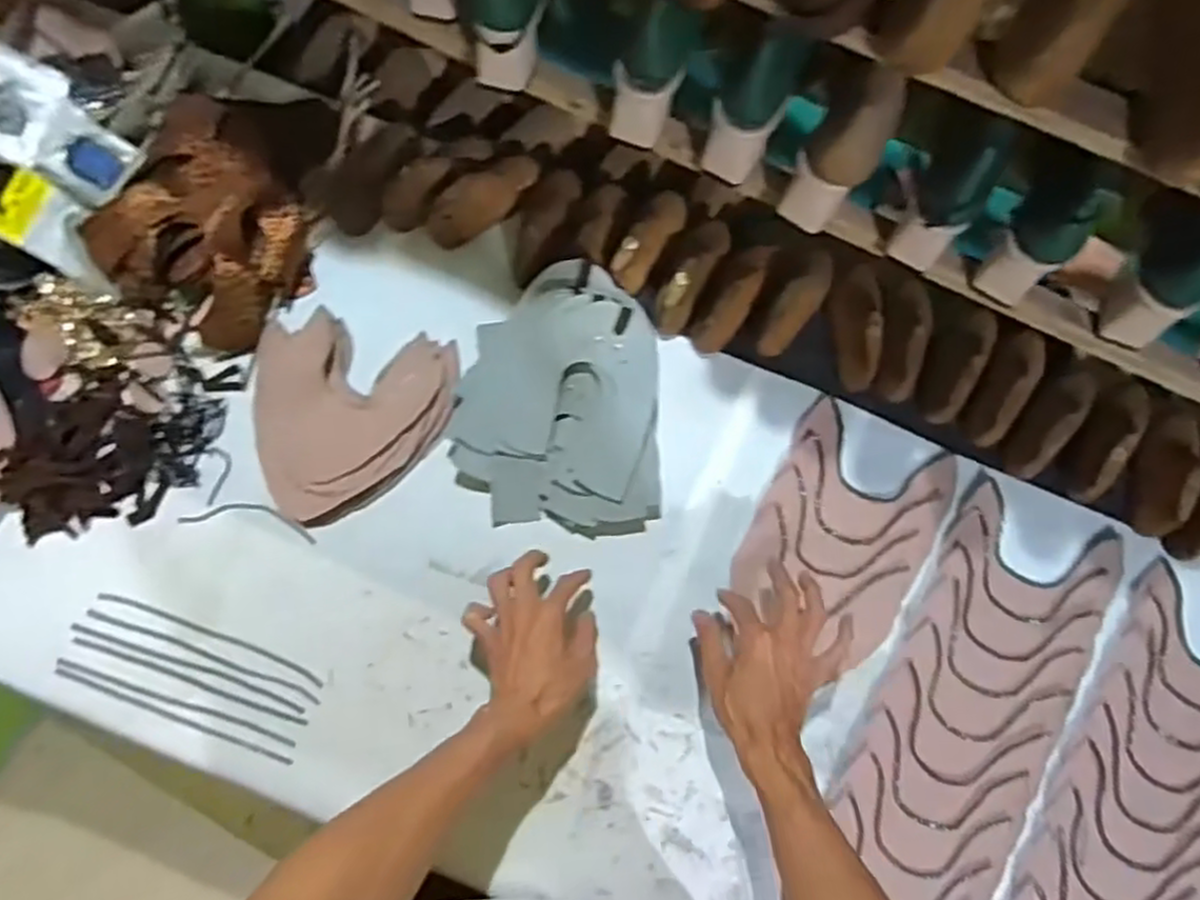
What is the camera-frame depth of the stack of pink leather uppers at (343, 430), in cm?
76.5
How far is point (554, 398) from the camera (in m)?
0.690
